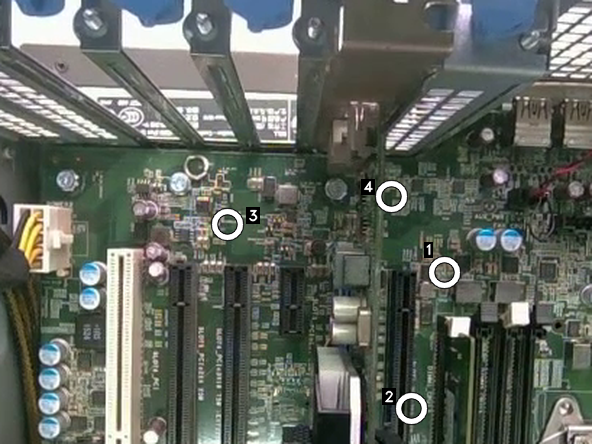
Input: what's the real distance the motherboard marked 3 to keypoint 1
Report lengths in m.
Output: 0.085 m.
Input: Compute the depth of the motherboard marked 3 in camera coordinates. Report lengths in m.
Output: 0.217 m.
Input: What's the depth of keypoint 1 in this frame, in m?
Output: 0.216 m.
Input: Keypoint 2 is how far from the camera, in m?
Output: 0.214 m.
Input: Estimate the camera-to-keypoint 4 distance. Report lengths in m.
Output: 0.218 m.
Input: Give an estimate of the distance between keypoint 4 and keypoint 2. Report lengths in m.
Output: 0.082 m.
